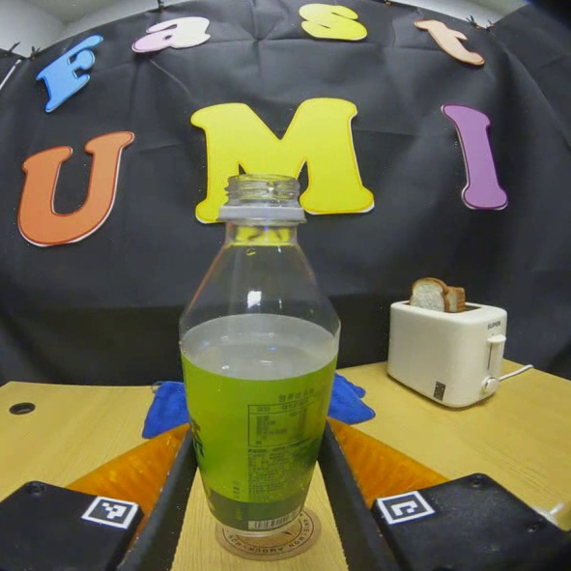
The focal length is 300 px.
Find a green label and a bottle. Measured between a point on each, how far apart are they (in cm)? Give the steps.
Green label: pixel (255, 416), depth ≈ 9.3 cm
Bottle: pixel (259, 320), depth ≈ 9.6 cm
Difference across the image ≈ 3.6 cm
Depth difference = 9.6 − 9.3 = 0.3 cm
Distance = √(difference across the image² + depth difference²) = √(3.6² + 0.3²) = 3.6 cm
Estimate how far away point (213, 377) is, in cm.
9.5
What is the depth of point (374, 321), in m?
0.541
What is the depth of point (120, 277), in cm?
50.7
